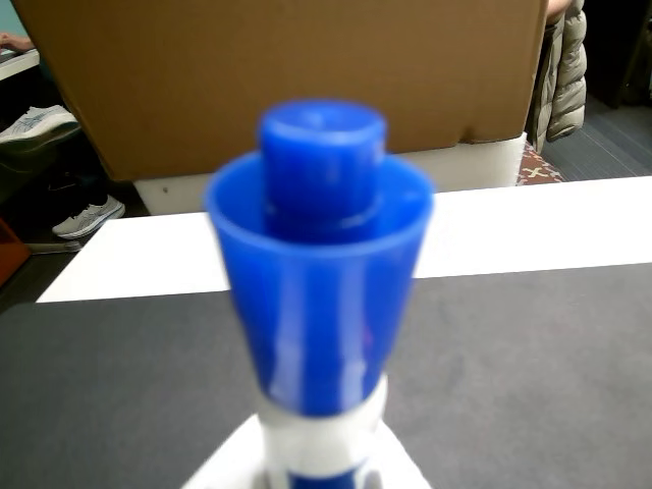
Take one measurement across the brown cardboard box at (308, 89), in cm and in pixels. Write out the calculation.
Physical span ≈ 40.2 cm
Edge pixels: (61, 89), (531, 89)
Span in pixels = 531 − 61 = 470 px
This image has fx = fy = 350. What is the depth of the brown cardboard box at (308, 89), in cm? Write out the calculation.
Depth = focal length × physical span ÷ span in pixels = 350 × 40.2 ÷ 470 = 29.9 cm
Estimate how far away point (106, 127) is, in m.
0.325
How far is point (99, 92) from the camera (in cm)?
30.4
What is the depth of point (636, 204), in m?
0.194
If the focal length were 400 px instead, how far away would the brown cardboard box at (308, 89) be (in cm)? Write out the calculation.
Depth = focal length × physical span ÷ span in pixels = 400 × 40.2 ÷ 470 = 34.2 cm
